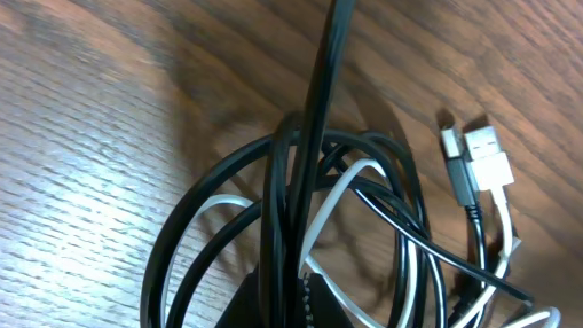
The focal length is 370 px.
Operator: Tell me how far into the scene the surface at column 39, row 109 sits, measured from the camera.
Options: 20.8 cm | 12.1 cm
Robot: 12.1 cm
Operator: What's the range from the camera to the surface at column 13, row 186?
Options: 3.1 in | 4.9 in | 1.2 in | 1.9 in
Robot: 4.9 in
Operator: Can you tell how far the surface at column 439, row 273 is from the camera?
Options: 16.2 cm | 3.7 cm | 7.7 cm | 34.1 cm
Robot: 16.2 cm
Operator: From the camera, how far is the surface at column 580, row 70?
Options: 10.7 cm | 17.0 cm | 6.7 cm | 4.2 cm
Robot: 17.0 cm
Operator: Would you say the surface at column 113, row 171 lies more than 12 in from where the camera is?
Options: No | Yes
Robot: No
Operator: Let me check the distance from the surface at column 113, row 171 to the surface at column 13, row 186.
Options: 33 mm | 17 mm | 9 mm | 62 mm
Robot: 33 mm
